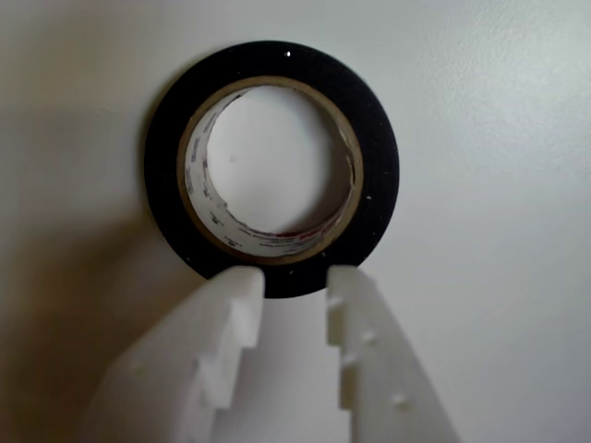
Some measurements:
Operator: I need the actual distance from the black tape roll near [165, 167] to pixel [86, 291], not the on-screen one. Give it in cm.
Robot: approximately 9.4 centimetres
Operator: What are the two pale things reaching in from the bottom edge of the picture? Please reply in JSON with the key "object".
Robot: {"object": "gripper fingers"}
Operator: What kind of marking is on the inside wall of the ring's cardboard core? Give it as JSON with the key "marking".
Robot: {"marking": "small printed text"}
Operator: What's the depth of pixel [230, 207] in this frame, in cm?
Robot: approximately 12.7 centimetres
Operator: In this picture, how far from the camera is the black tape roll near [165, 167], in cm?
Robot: approximately 11.5 centimetres
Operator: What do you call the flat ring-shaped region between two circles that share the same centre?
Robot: It is called an annulus.
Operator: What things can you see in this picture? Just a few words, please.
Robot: A roll of black tape, a pale surface and two white gripper fingers.
